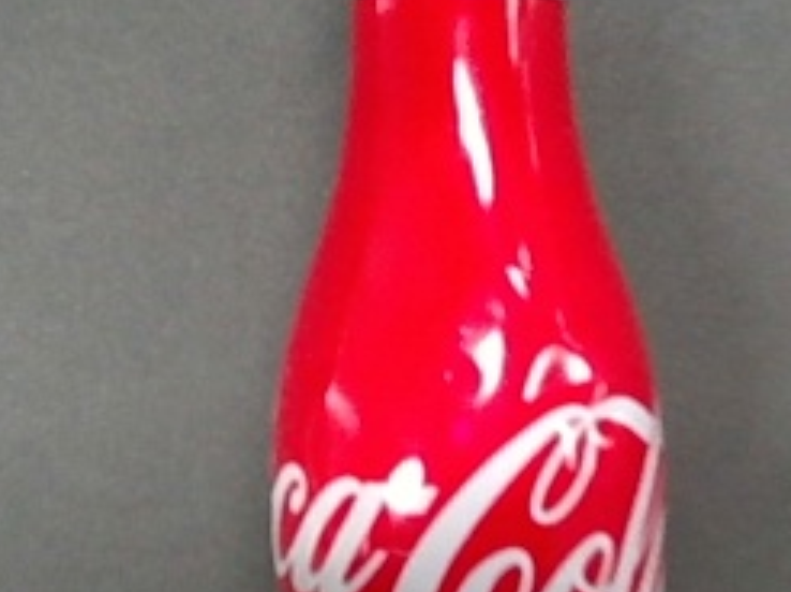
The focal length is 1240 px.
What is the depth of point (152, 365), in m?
0.19
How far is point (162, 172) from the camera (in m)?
0.19
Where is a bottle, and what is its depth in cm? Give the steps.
Pixel: (467, 490)
Opposite edges: (278, 450), (660, 450)
Size in pixels = 660 - 278 = 382 px
Physical size: about 4.6 cm
Depth = focal length * physical size / size in pixels = 1240 * 4.6 / 382 = 14.9 cm
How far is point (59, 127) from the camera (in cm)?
18.5
